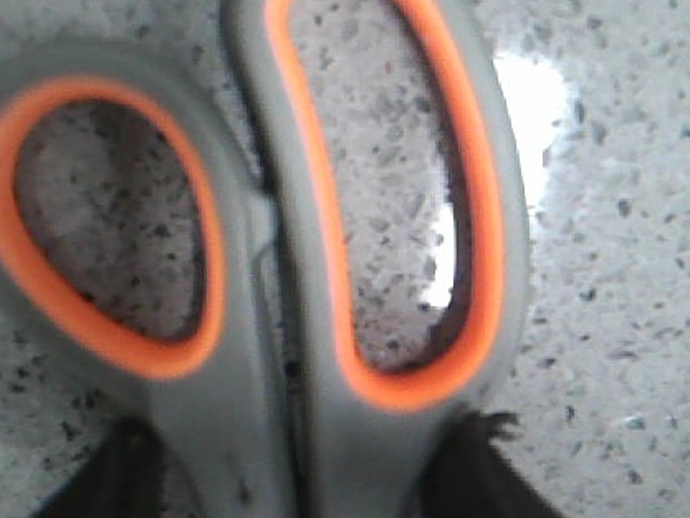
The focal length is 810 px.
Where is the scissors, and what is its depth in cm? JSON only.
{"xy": [207, 389], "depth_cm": 10.6}
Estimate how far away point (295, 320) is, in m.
0.113
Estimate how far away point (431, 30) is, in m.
0.114
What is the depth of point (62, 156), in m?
0.120
